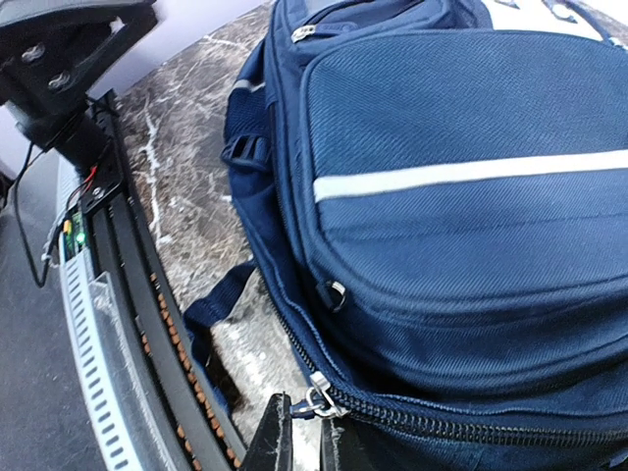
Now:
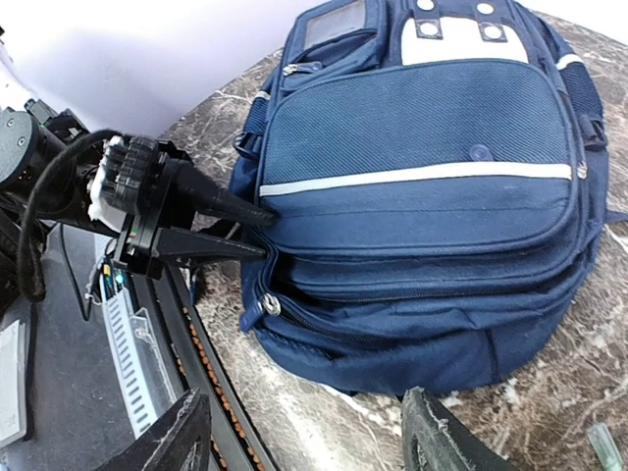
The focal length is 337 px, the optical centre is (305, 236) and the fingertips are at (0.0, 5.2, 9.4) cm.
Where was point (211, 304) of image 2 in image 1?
[185, 271]
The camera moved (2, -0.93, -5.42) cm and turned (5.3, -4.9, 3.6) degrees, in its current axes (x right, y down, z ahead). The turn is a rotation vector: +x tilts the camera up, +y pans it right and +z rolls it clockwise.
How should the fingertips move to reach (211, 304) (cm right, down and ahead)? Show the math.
Match in image 1: (185, 271)
Lens distortion: small
Without the rotation = (185, 271) rotated by (-5.3, 4.9, -3.6) degrees = (218, 308)
Shift in x = 218 - 211 = 7 px, too small to triangulate
Estimated depth ~ 32.3 cm
Right of the camera ~ -9.4 cm
Down from the camera ~ 6.8 cm
From the fingertips = (right, down, depth) - fingertips = (-9.4, 6.8, 32.3) - (0.0, 5.2, 9.4) = (-9.4, 1.6, 22.9) cm
Would the fingertips close on that exact spot? no
